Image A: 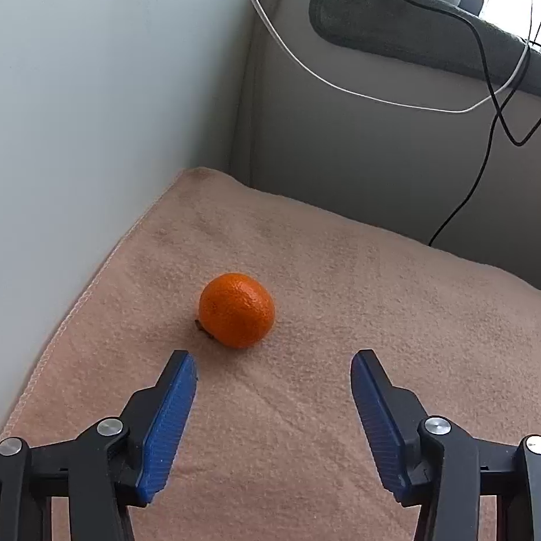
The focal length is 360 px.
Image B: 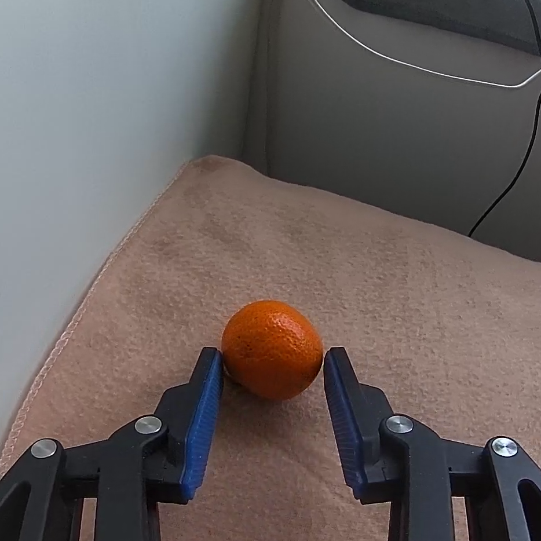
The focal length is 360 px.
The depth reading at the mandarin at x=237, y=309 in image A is 158 millimetres.
